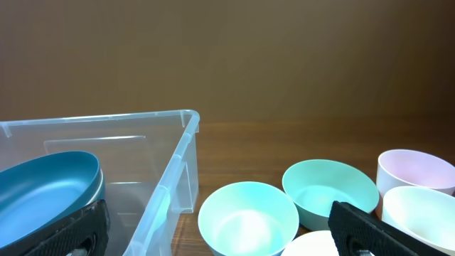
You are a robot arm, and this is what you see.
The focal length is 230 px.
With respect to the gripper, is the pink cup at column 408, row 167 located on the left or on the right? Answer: Right.
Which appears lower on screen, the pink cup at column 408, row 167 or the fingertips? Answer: The fingertips.
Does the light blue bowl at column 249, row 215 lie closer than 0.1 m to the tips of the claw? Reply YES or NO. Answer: NO.
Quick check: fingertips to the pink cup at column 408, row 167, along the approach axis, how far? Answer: 18.6 cm.
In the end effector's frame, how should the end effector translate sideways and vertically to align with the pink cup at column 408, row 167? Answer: Right 24.4 cm; down 10.5 cm.
